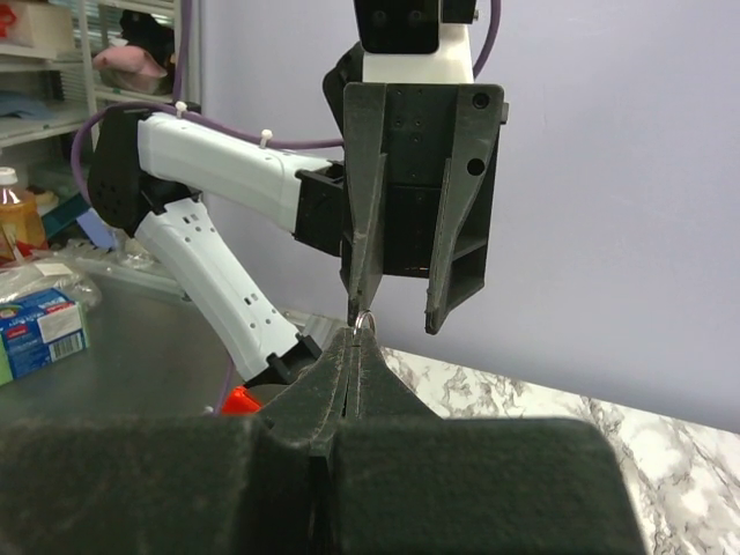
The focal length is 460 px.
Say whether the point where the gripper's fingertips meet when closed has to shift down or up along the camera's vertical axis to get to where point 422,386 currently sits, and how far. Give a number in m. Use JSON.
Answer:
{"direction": "down", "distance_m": 0.142}

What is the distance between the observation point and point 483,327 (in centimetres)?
75.2

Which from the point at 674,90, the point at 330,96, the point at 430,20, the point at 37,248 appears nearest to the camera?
the point at 430,20

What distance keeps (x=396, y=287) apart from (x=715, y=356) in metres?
0.510

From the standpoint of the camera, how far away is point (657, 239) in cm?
63.7

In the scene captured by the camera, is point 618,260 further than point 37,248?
No

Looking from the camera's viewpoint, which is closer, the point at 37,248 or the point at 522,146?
the point at 522,146

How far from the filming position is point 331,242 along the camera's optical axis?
13.96 inches

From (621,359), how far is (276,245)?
0.594 meters

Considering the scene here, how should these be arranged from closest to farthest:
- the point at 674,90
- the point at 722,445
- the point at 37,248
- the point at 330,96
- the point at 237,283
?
the point at 330,96 → the point at 237,283 → the point at 674,90 → the point at 722,445 → the point at 37,248

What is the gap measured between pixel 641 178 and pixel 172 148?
1.894 ft

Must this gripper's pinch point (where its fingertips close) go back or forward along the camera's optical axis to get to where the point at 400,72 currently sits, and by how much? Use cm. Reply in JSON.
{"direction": "forward", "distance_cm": 8.9}

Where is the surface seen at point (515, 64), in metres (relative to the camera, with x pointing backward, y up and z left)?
(-0.574, 0.275, -0.181)

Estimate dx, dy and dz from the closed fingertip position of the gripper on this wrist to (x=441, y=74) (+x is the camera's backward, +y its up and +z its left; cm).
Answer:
(-8.5, 12.6, -4.1)

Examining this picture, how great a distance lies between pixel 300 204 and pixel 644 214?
510 millimetres

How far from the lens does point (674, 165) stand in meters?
0.591

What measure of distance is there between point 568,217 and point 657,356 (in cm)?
28.3

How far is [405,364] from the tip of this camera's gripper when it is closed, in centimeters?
59.3

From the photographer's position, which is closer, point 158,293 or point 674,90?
point 674,90

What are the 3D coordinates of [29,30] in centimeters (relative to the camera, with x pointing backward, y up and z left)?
(-196.1, 108.7, 149.8)

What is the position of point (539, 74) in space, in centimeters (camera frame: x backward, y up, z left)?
(-57.4, 26.2, -21.2)

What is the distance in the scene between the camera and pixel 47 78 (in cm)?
242.8

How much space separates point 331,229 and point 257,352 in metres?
0.179

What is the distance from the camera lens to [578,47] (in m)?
0.553

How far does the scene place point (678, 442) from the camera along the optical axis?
669 mm

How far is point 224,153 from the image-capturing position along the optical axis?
0.389m

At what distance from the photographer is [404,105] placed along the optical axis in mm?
229
